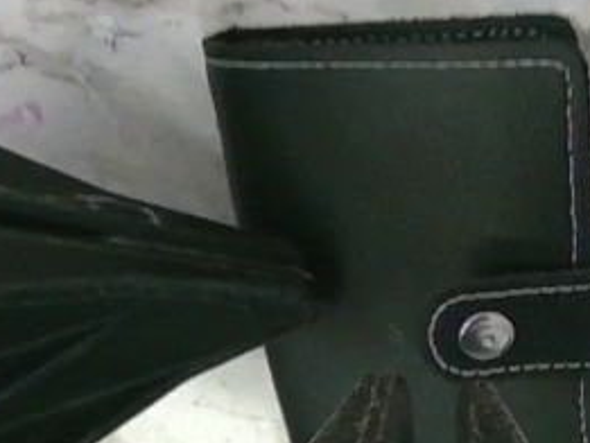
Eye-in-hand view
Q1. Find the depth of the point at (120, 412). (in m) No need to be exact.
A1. About 0.20 meters

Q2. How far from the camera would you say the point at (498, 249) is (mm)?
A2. About 175 millimeters

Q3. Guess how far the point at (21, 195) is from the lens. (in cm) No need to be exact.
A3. About 17 centimeters

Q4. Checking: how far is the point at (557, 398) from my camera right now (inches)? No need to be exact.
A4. About 7 inches

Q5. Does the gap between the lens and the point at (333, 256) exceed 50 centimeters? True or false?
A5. False

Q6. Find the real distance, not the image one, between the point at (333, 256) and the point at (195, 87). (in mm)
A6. About 48 millimeters

